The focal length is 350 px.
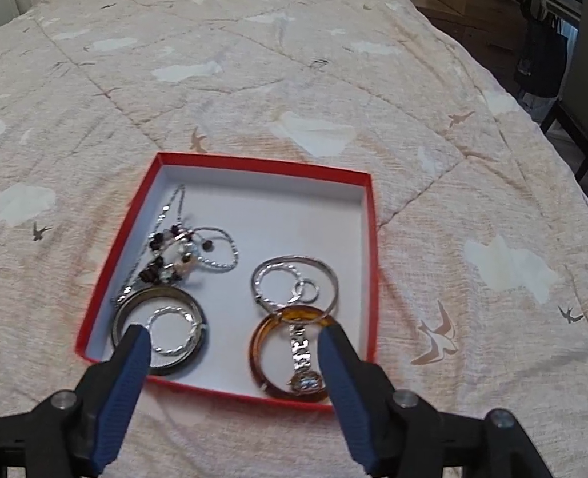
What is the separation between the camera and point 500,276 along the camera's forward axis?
285mm

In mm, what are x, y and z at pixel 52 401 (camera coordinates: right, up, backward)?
(-55, -39, -62)

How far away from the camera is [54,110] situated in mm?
434

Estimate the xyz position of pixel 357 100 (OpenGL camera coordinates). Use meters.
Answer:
(0.093, 0.189, -0.457)

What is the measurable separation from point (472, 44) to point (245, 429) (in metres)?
1.774

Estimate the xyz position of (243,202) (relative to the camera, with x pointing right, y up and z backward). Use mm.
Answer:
(-47, 34, -328)

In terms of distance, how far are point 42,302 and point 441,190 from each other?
0.407 metres

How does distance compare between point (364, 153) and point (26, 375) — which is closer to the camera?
point (26, 375)

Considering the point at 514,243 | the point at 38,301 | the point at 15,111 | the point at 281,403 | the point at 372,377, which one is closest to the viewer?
the point at 372,377

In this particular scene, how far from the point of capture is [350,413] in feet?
0.271

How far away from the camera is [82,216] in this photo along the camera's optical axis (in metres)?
0.304

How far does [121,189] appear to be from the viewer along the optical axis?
0.326m

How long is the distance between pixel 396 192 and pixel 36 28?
117.7 centimetres

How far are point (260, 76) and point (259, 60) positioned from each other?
6.6cm

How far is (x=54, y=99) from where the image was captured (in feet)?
1.502

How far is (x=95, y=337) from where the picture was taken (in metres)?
0.224

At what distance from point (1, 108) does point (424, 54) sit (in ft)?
2.667

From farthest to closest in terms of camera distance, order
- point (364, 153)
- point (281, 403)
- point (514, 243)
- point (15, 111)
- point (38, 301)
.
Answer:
1. point (15, 111)
2. point (364, 153)
3. point (514, 243)
4. point (38, 301)
5. point (281, 403)

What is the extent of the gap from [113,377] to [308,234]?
247 mm

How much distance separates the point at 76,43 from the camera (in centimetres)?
62.8

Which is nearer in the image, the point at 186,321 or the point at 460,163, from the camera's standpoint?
the point at 186,321

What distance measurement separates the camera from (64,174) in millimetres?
345
